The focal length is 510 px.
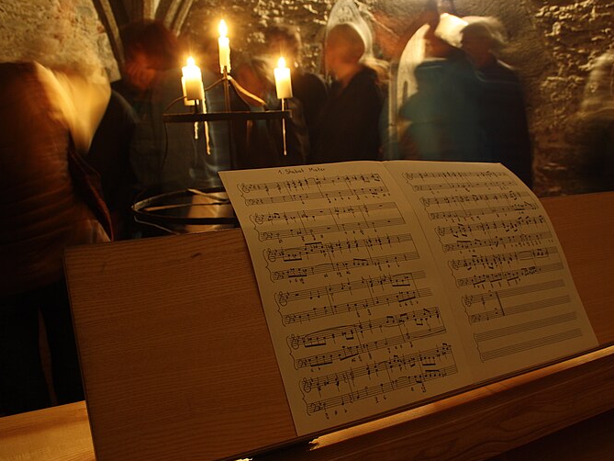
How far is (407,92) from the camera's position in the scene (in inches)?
115

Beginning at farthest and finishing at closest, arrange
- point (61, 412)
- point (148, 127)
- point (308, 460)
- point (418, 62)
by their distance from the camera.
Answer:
point (418, 62) → point (148, 127) → point (61, 412) → point (308, 460)

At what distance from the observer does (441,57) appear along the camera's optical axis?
297cm

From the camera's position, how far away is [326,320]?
813 mm

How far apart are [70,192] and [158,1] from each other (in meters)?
0.95

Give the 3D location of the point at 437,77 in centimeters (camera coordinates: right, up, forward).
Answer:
(76, 89, 295)

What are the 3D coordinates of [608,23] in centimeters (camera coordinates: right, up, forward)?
(181, 124, 301)

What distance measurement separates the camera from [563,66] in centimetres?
305

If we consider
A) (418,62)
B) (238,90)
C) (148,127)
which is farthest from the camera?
(418,62)

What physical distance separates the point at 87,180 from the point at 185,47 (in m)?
0.77

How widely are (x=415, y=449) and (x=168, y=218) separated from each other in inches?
33.9

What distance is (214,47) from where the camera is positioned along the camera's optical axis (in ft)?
8.25

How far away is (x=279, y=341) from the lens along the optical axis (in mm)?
780

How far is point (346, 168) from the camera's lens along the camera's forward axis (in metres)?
1.03

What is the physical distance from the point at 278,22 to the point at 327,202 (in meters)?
1.96

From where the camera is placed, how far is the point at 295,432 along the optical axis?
0.74m

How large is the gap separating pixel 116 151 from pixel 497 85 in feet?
7.10

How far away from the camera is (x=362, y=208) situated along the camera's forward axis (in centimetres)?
95

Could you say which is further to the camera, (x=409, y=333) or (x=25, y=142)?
(x=25, y=142)

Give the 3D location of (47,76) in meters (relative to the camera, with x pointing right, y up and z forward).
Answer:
(-1.06, 0.63, 2.13)

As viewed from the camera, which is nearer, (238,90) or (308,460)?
(308,460)

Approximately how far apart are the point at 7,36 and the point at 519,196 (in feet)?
6.51

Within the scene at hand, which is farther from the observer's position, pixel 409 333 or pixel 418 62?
pixel 418 62
